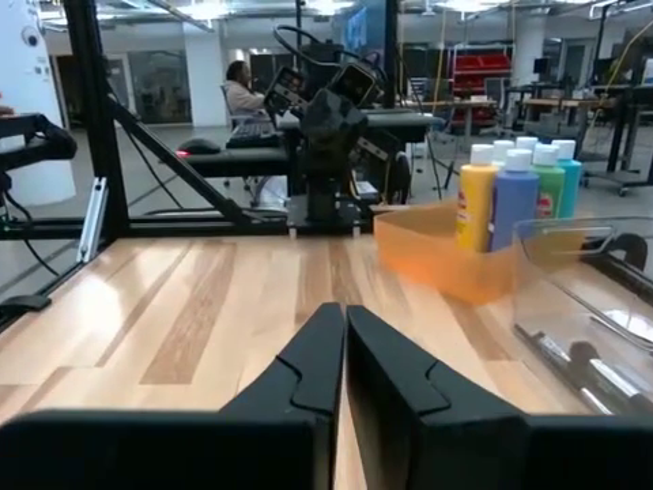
**Question:** Is point column 538, row 335 more in the foreground than point column 468, row 86?
**Answer:** Yep

**Question:** Which one is deeper in the image, point column 87, row 315 or point column 584, row 51?
**Answer:** Point column 584, row 51

**Question:** Checking: how far is point column 0, row 168 from point column 584, row 51?
**Answer:** 565.9 centimeters

**Question:** Is point column 0, row 168 farther from the camera than point column 38, row 345?
**Answer:** Yep

